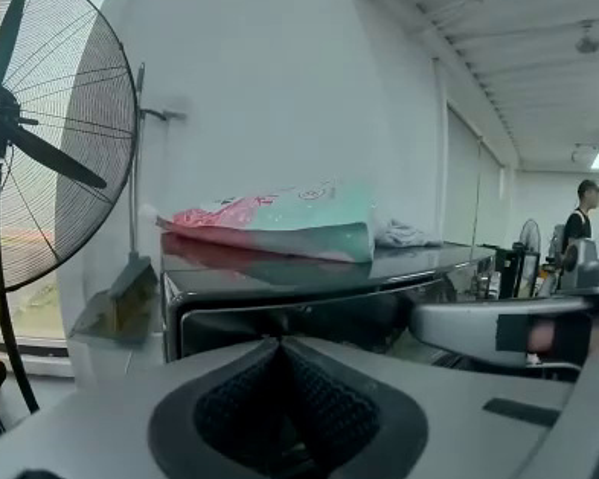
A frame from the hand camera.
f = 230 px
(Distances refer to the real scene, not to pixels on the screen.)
- distance from pixel (183,337) to pixel (342,366): 7.5 cm
- depth reading for pixel (189,125): 67.5 cm
- farther from viewpoint pixel (183,337) vs pixel (60,223): pixel (60,223)
- pixel (380,127) depth (from camera): 121.1 cm
- spatial distance pixel (389,153) to pixel (380,127): 16.3 cm
- viewer distance to pixel (342,366): 7.9 cm
- lens-to-pixel (144,180) distance: 62.1 cm
